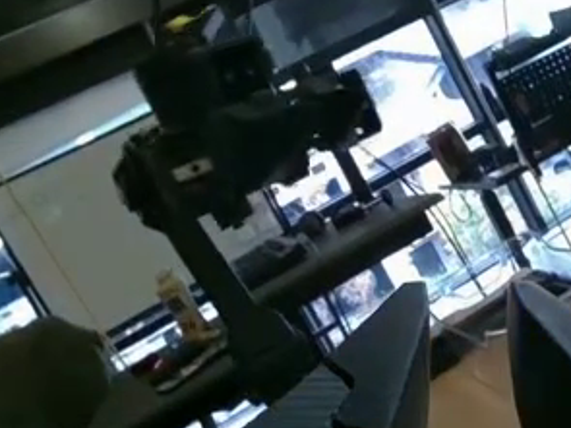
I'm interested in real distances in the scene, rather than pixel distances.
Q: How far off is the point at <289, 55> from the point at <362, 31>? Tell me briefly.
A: 0.46 m
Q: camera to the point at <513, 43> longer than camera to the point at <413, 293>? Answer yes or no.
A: Yes
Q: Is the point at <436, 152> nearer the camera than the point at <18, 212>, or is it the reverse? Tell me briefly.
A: The point at <436, 152>.
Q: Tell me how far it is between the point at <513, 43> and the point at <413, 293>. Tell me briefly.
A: Looks like 2.59 m.
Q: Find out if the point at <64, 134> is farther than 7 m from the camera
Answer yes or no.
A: No
